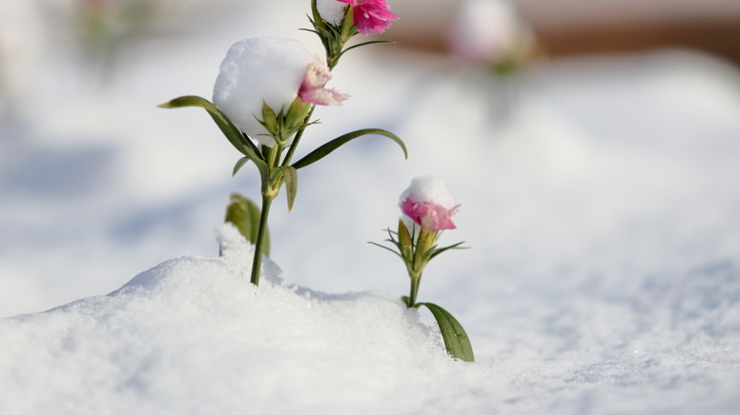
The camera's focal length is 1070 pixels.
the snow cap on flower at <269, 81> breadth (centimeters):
4
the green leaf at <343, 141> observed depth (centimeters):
41
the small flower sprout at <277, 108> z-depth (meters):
0.40
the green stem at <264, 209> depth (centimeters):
42
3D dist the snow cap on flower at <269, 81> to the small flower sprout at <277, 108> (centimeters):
1
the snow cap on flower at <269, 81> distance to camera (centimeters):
40
